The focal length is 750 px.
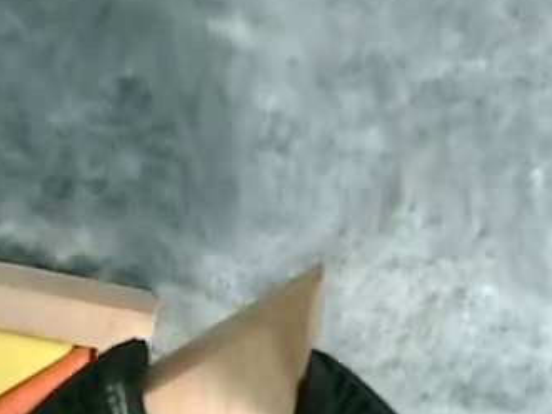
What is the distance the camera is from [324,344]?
0.154 meters

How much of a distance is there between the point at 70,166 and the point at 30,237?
0.057ft

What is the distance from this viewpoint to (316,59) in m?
0.132

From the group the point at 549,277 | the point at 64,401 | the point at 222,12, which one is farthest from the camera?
the point at 549,277

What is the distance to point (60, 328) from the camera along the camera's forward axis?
14.2cm

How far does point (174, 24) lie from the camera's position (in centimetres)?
12.9

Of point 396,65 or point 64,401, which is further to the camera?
point 396,65

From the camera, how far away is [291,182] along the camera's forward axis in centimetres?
14.1

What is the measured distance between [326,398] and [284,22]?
6.3 cm

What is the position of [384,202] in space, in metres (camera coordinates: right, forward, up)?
(0.020, 0.142, 0.001)

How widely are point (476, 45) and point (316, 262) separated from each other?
4.9 cm

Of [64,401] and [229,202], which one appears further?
[229,202]

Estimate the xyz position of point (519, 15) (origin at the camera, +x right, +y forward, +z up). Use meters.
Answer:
(0.041, 0.129, 0.032)

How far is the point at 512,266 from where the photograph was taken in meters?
0.148

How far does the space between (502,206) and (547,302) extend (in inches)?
0.93

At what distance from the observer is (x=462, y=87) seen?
0.134m

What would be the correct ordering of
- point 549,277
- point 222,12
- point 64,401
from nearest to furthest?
point 64,401, point 222,12, point 549,277

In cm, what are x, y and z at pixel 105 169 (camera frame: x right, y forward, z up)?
(-3.2, 13.9, 0.7)

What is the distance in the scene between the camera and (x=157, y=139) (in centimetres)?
13.7

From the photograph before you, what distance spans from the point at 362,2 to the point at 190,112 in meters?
0.035

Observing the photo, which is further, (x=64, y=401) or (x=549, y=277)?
(x=549, y=277)

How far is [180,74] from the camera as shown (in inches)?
5.21
